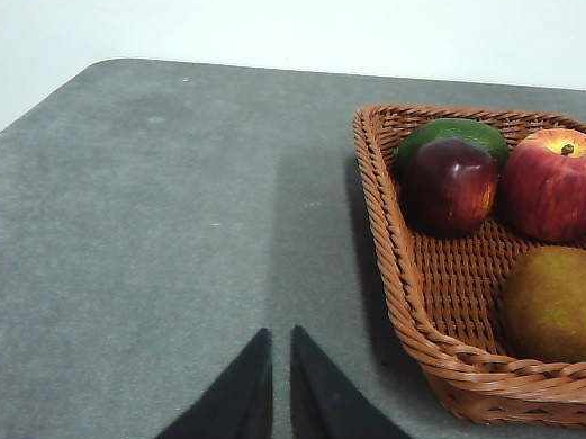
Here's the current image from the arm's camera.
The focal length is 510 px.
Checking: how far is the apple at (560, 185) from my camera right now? Approx. 32.5 centimeters
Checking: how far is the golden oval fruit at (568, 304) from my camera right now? Approx. 24.2 centimeters
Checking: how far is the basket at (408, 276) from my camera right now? Approx. 23.5 centimeters
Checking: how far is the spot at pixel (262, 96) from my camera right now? Approx. 61.0 centimeters
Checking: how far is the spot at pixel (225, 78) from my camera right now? Approx. 66.0 centimeters
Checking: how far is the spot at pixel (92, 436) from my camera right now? Approx. 22.3 centimeters
